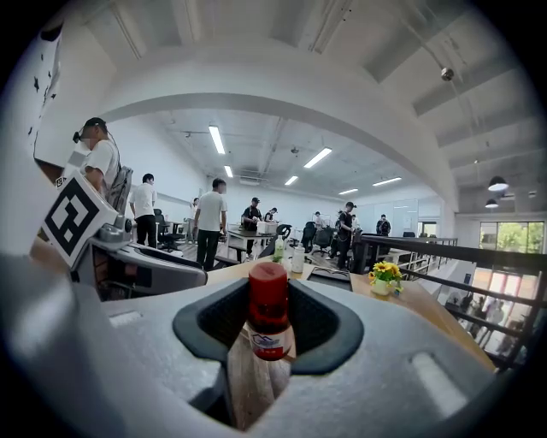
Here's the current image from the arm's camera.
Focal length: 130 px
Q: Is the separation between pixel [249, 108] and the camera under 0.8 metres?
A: no
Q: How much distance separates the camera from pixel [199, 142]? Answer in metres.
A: 3.47 metres
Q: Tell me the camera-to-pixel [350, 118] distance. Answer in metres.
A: 1.06 metres
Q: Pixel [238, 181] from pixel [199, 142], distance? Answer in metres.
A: 2.54 metres
